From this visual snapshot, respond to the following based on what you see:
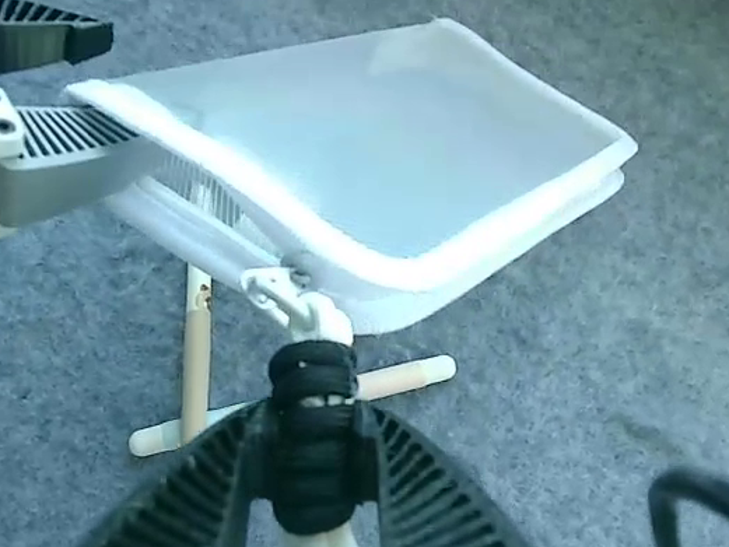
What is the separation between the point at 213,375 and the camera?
0.897 feet

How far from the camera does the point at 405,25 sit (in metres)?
0.347

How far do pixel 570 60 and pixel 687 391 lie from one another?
0.601 ft

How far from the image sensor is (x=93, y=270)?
11.16 inches

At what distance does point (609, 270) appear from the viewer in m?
0.312

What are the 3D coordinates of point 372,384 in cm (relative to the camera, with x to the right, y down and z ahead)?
(0.4, 4.8, 27.2)

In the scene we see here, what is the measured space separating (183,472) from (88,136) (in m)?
0.114

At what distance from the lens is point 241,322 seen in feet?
0.928

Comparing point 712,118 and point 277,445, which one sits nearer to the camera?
point 277,445

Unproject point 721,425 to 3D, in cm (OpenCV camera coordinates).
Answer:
(16.4, 7.0, 29.2)

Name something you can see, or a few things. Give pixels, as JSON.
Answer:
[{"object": "black cord", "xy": [314, 382]}]

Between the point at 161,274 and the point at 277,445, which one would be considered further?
the point at 161,274

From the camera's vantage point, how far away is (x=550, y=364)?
29.2cm

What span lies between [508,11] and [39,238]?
271mm

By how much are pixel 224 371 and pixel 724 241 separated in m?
0.255

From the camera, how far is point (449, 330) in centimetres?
29.2

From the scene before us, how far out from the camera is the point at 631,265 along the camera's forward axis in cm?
31.4

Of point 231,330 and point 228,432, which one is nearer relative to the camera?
point 228,432
